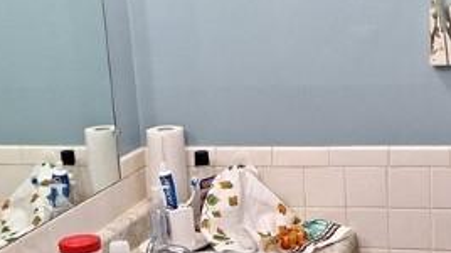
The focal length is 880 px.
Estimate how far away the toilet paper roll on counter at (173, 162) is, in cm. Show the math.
Edges: (177, 125), (179, 203)
Real span ≈ 20.5 cm
Apparent span = √((179 - 177)² + (203 - 125)²) = 78 px
Depth = focal length · real span / apparent span = 880 · 20.5 / 78 = 231.3 cm
